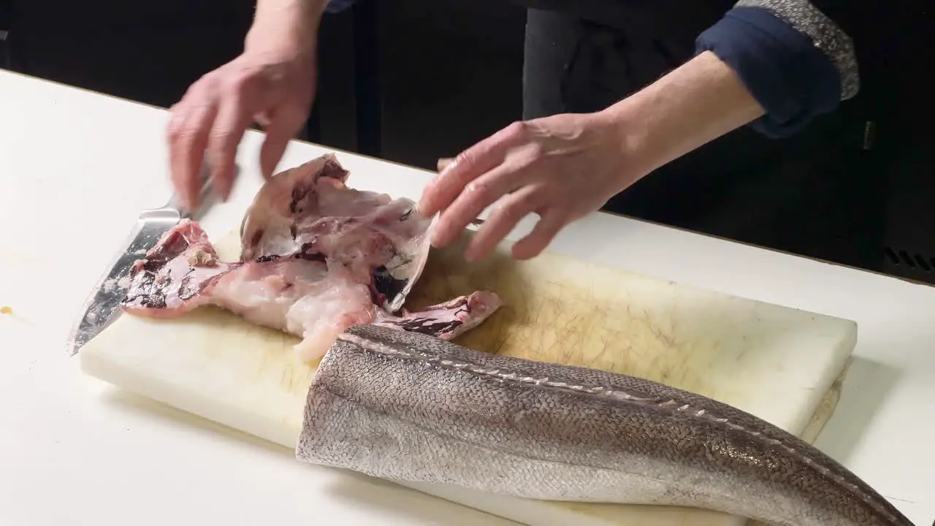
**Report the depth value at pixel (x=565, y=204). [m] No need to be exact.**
1.19 metres.

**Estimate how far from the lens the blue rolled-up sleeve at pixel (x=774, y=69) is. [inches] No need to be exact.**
It's roughly 48 inches from the lens.

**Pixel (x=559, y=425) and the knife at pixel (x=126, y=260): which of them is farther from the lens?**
The knife at pixel (x=126, y=260) is further away.

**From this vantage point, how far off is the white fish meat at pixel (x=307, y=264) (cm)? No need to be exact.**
Roughly 126 centimetres.

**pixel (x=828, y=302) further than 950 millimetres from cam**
Yes.

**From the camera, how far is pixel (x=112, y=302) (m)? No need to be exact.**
I'd estimate 1.28 metres.

